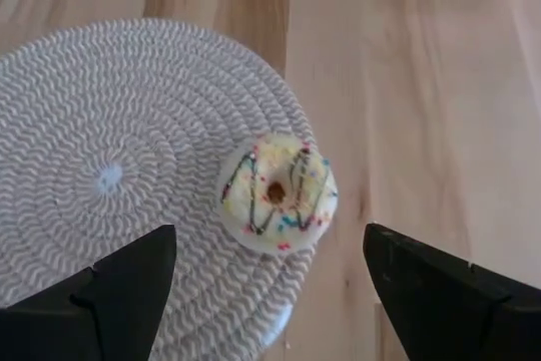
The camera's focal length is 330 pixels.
In the end effector's frame, what displacement reaches the white-iced donut at (x=279, y=194)? No need to be exact.
=> 0 cm right, then 1 cm up, then 2 cm forward.
